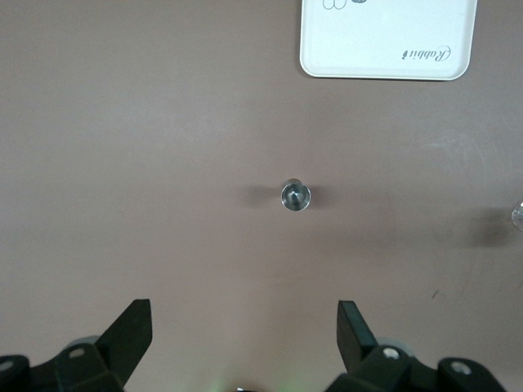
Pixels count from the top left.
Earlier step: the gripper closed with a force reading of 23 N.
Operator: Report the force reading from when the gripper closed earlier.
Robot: 23 N
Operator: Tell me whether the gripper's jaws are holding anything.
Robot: No, the gripper's jaws are empty.
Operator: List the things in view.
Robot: white rounded-corner tray or board, small shiny round objects, black gripper fingers, plain surface
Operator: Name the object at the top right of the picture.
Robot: white tray or board with rounded corners
Operator: What do the fingertips have to move, sideways, up/down and forward/back, to reach the point at pixel <294, 196>? Round it.
Robot: 6 centimeters right, then 4 centimeters up, then 36 centimeters forward.
